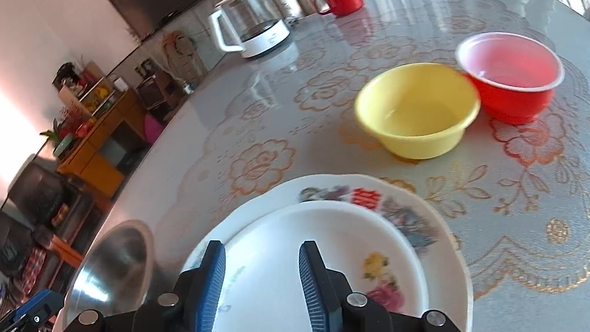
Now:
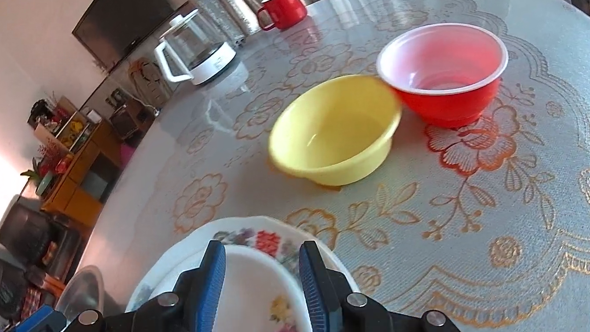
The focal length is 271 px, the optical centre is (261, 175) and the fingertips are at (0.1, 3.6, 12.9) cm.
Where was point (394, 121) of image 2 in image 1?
[475, 107]
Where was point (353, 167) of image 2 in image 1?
[436, 143]
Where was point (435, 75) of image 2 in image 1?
[501, 77]
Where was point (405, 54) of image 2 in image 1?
[476, 53]
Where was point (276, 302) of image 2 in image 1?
[369, 260]
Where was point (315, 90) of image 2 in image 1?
[396, 70]
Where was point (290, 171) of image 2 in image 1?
[379, 136]
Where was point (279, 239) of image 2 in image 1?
[379, 196]
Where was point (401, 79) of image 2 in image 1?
[476, 74]
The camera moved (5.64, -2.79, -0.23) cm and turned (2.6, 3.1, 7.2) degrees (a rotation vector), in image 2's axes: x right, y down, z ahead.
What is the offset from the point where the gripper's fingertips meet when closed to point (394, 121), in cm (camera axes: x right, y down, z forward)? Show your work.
Match in image 1: (475, 107)
Lens distortion: too large to triangulate
Estimated depth: about 16.2 cm
Right of the camera: about 8.9 cm
Down from the camera: about -3.6 cm
Offset = (right, down, depth) - fingertips = (8.9, -3.6, 16.2) - (0.1, 3.6, 12.9) = (8.8, -7.2, 3.3) cm
Between the fingers? no
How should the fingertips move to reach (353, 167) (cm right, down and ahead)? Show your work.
Match in image 1: (436, 143)
Lens distortion: too large to triangulate
Estimated depth: about 17.6 cm
Right of the camera: about 6.3 cm
Down from the camera: about -0.5 cm
Offset = (right, down, depth) - fingertips = (6.3, -0.5, 17.6) - (0.1, 3.6, 12.9) = (6.2, -4.1, 4.7) cm
Between the fingers? no
